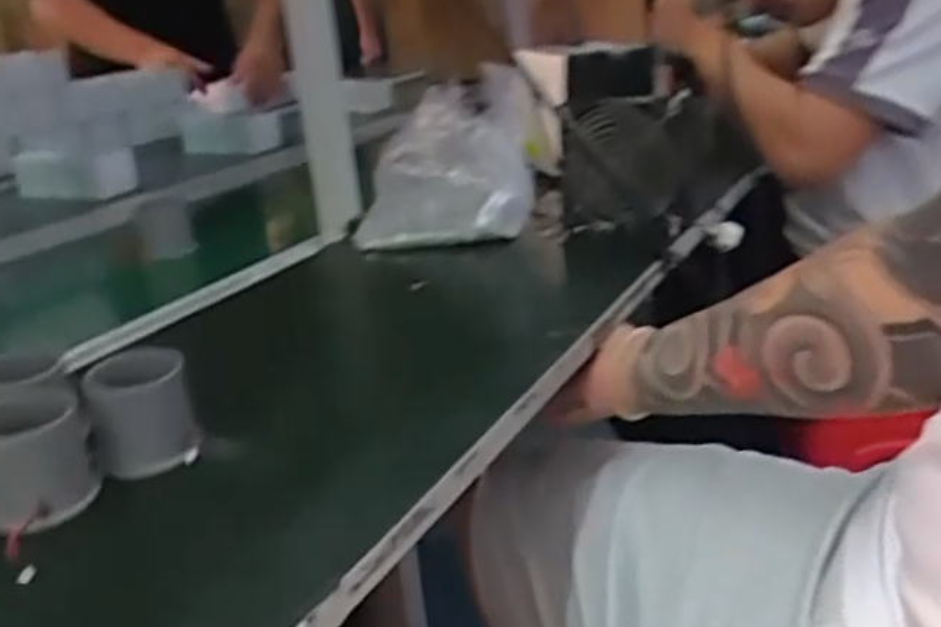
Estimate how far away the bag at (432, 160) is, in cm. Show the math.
Edges: (373, 178), (534, 178)
Real size ≈ 16.6 cm
Apparent size = 534 - 373 = 161 px
Focal length ≈ 850 px
Distance from the camera = focal length * real size / apparent size = 850 * 16.6 / 161 = 87.6 cm
